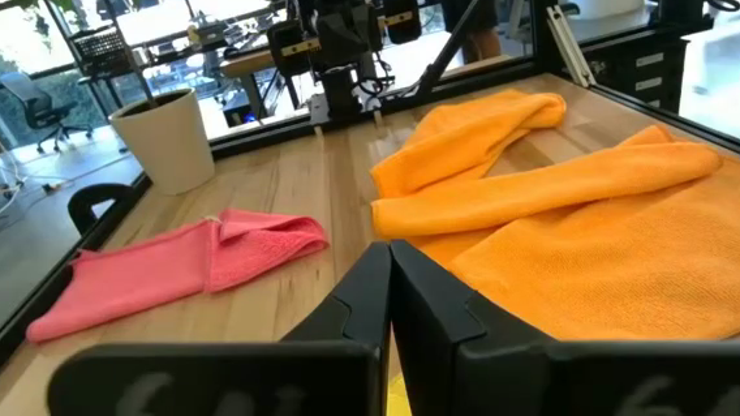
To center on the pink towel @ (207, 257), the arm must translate left.
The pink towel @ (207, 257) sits 17.7 inches from the camera.
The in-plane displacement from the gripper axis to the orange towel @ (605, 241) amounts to 7.4 inches right and 3.7 inches down.
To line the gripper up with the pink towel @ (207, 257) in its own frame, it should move 6.3 inches left and 6.7 inches down.
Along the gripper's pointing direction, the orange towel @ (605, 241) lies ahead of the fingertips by 7.5 inches.
